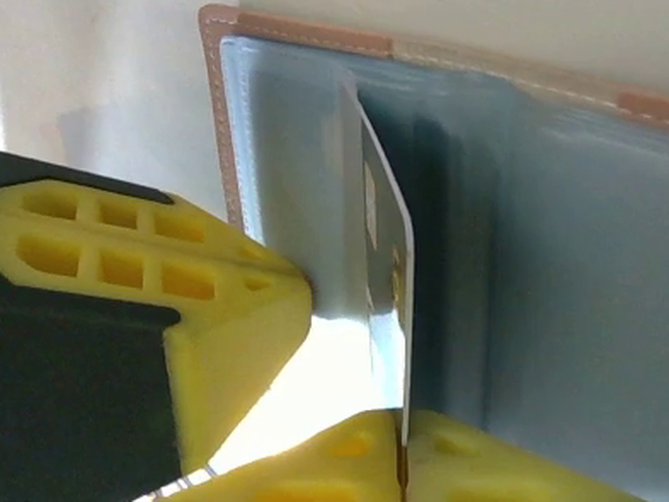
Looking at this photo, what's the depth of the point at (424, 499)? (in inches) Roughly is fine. approximately 3 inches
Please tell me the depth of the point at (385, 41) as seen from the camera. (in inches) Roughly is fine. approximately 4 inches
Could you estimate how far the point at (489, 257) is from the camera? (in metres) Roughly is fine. approximately 0.11 metres
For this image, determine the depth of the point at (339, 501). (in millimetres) approximately 73 millimetres
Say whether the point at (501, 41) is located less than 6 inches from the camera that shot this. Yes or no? yes
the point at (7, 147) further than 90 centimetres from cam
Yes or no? no
